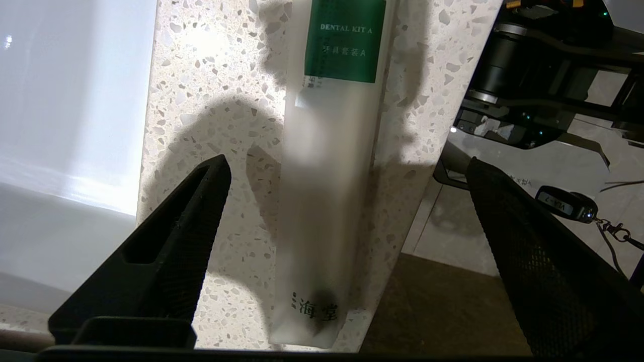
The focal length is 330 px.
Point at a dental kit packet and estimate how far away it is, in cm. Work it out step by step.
Pixel: (327, 201)
Endpoints: (281, 167), (367, 175)
Apparent size = sqrt((367 - 281)^2 + (175 - 167)^2) = 86 px
Real size: about 3.7 cm
Depth = focal length * real size / apparent size = 330 * 3.7 / 86 = 14.2 cm
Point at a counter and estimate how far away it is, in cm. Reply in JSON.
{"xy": [212, 75], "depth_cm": 13.3}
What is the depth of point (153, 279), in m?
0.074
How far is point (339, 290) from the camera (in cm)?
15.1
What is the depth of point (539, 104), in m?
0.696
